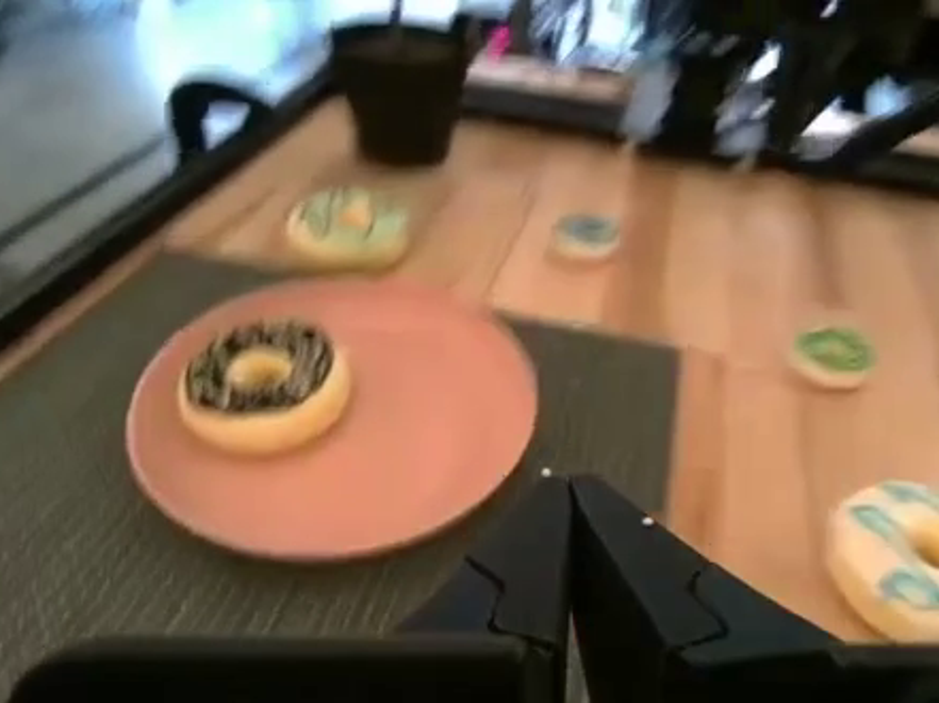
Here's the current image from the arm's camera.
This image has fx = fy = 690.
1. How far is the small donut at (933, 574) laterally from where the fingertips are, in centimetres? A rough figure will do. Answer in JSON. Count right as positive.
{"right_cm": 16}
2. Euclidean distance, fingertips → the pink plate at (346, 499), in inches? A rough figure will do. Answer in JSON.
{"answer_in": 9}
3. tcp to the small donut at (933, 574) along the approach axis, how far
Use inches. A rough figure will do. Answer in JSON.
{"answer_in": 6}
